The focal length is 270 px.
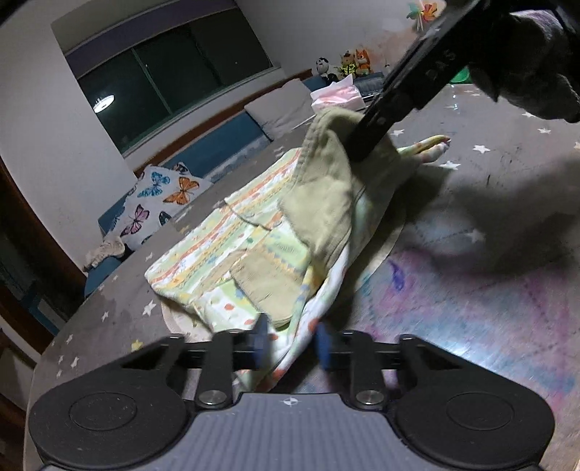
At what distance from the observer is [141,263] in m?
0.432

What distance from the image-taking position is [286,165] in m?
0.432

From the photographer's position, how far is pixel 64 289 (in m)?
2.687

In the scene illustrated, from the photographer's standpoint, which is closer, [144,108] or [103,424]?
[103,424]

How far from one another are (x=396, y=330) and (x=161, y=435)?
13.4 centimetres

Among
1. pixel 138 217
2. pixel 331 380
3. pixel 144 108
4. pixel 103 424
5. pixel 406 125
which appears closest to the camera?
pixel 103 424

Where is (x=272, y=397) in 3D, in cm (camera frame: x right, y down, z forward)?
(-0.5, 3.6, 6.1)

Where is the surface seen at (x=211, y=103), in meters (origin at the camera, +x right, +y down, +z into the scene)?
(-0.787, -1.477, 2.247)

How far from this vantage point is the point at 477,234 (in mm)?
164

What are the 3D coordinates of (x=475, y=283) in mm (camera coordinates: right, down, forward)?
(113, 18, 139)

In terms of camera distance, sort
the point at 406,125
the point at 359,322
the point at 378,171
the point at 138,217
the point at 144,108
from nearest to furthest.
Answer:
the point at 359,322
the point at 378,171
the point at 406,125
the point at 138,217
the point at 144,108

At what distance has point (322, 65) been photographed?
2075 millimetres

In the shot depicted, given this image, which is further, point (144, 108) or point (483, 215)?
point (144, 108)

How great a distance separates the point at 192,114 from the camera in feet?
7.137

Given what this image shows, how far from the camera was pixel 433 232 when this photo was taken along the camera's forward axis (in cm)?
18.7

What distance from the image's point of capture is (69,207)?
55.05 inches

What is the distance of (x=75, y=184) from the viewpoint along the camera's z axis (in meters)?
1.389

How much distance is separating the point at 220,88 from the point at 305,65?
0.942m

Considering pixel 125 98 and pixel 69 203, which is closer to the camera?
pixel 69 203

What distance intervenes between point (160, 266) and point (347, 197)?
0.308 m

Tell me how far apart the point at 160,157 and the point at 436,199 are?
7.124ft

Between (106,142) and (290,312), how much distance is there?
6.612 ft

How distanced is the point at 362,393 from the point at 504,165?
0.271 meters
